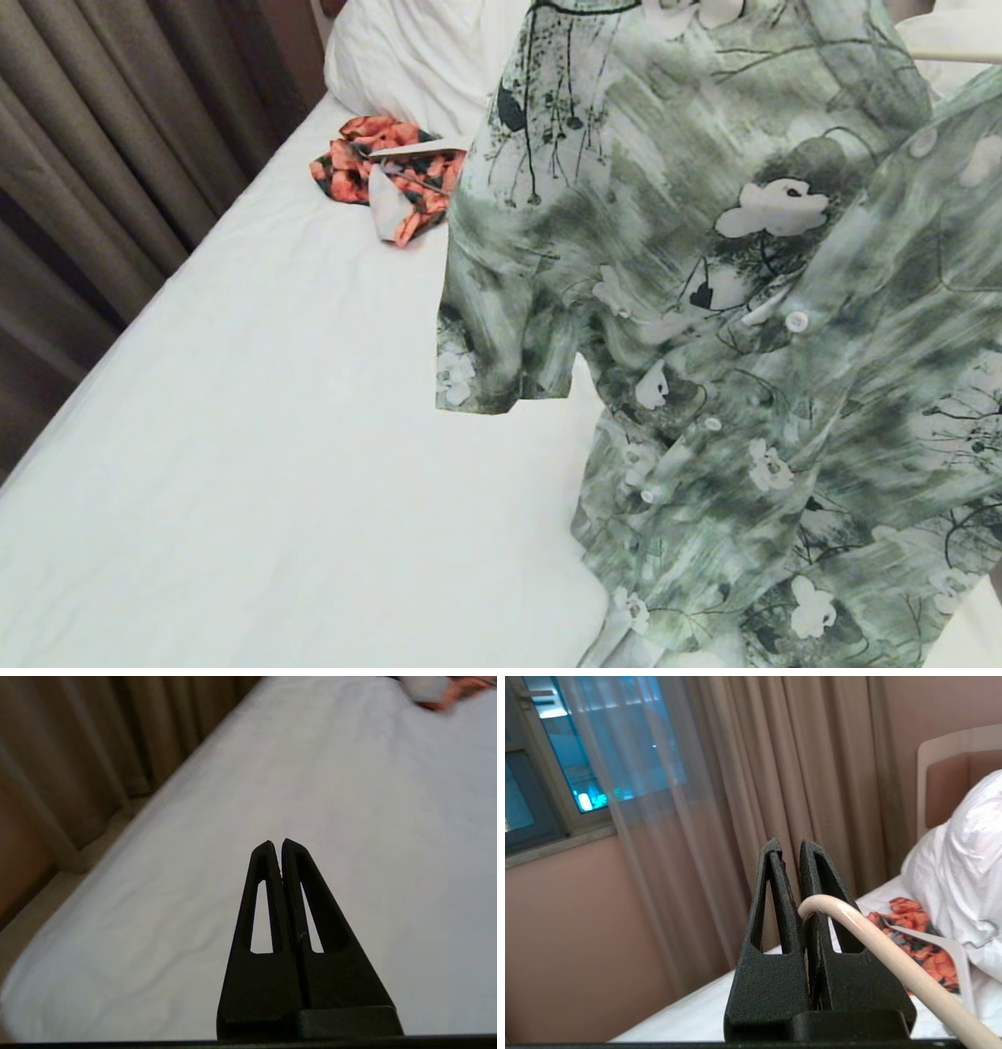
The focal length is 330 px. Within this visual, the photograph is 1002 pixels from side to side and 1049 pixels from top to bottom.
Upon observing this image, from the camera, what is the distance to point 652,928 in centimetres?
164.7

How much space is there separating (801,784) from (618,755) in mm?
918

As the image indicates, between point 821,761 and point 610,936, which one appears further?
point 821,761

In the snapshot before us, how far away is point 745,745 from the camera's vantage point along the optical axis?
1.636m

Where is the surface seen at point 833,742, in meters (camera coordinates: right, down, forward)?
(0.462, -0.699, 1.904)

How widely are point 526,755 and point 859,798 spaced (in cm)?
166.8

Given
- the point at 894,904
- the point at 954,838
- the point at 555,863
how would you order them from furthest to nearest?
the point at 555,863 → the point at 894,904 → the point at 954,838

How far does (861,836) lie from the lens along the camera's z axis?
1995 mm

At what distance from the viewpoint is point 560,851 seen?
1.409 metres

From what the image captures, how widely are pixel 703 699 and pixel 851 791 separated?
969mm

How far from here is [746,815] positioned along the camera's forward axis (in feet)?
5.440

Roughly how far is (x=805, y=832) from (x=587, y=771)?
1.108m

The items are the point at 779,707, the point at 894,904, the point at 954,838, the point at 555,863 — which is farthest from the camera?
the point at 779,707

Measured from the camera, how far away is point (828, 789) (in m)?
1.883

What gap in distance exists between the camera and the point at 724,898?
71.65 inches

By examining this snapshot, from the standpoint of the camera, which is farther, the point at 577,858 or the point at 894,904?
the point at 577,858

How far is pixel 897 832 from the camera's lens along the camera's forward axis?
80.97 inches

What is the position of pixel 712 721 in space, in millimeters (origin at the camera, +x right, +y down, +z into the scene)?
(-196, -670, 1581)

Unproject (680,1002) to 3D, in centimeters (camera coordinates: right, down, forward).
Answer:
(-23.0, 44.3, 104.9)

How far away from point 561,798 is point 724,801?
73.8 centimetres

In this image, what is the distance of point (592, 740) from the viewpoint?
4.510 ft

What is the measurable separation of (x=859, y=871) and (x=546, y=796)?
1691 millimetres

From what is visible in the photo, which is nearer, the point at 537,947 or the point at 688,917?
the point at 537,947
